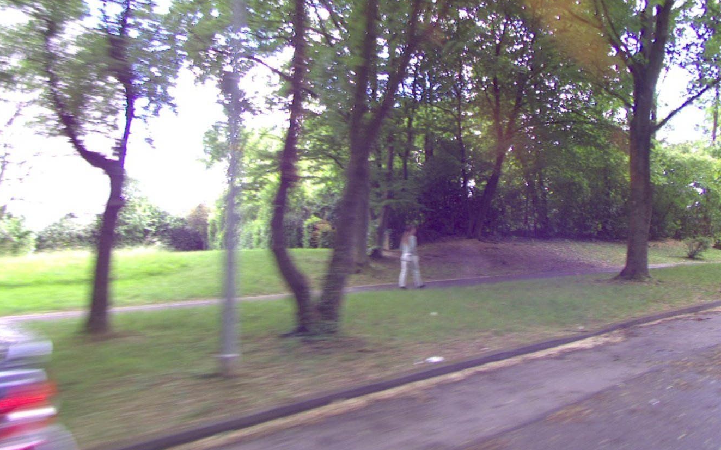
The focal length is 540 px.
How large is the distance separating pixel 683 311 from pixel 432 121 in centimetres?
1803

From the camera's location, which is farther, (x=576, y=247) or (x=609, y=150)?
(x=576, y=247)

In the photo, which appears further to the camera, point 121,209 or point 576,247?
point 576,247

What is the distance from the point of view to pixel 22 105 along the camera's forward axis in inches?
288

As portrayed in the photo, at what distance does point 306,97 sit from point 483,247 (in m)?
18.0

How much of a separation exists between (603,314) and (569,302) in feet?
3.56

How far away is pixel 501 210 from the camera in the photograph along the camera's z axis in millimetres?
27354

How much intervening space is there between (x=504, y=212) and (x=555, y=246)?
3.32m

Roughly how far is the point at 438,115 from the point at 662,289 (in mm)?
17859

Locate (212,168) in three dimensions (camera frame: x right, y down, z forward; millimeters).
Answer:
(-6163, -2251, 22490)

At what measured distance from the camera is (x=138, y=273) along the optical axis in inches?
557

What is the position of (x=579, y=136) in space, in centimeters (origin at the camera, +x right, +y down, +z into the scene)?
(903, -349, 2229)

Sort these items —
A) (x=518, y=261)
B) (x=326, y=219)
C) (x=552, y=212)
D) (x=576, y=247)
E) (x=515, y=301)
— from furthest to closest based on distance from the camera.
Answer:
(x=552, y=212) > (x=326, y=219) > (x=576, y=247) > (x=518, y=261) > (x=515, y=301)

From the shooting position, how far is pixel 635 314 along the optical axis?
862 centimetres

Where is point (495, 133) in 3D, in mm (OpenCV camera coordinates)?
(6708, -4415, 26915)

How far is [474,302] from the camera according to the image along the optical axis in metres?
9.73

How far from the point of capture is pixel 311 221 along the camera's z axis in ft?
85.4

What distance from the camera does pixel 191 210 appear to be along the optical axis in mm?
48230

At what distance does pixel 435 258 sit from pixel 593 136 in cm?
996

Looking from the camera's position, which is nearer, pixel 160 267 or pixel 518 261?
pixel 160 267

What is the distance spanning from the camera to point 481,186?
90.1ft

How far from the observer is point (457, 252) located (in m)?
21.7

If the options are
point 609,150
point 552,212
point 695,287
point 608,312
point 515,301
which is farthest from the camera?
point 552,212
